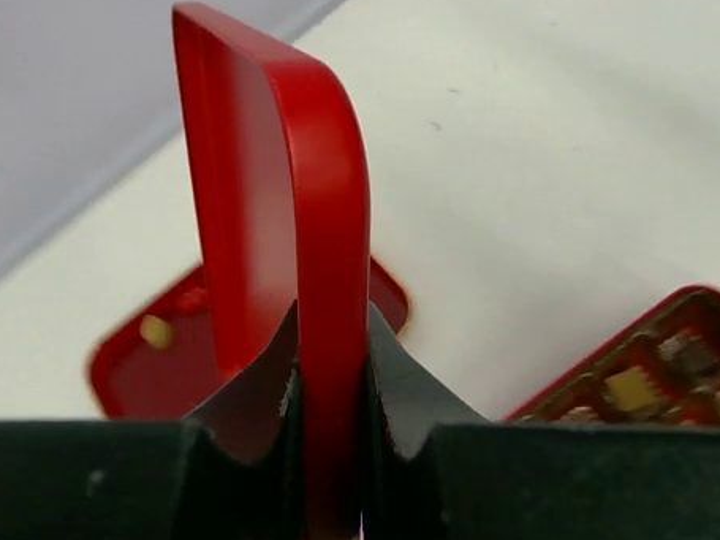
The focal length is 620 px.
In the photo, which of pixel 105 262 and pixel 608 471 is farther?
pixel 105 262

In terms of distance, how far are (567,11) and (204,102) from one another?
0.457m

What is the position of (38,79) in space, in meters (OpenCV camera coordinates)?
(-0.275, -0.162, 0.516)

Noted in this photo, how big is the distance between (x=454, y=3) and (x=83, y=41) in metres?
0.355

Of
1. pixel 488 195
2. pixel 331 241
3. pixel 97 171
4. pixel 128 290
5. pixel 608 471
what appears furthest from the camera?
pixel 97 171

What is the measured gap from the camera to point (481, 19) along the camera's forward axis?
1.953 ft

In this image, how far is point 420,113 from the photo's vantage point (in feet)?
1.834

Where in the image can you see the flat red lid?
(290, 179)

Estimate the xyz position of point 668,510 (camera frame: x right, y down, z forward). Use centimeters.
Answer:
(1.6, 1.2, 3.2)

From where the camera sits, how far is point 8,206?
22.46 inches

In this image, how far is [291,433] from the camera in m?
0.089

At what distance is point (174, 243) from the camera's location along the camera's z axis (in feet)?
1.828

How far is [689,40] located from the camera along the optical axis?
52.6cm

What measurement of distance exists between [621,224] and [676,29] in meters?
0.207

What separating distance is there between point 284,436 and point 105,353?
471 millimetres

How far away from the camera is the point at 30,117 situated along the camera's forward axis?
0.532 metres

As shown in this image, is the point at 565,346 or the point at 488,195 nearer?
the point at 565,346

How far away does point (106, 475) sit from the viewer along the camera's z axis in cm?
3.3
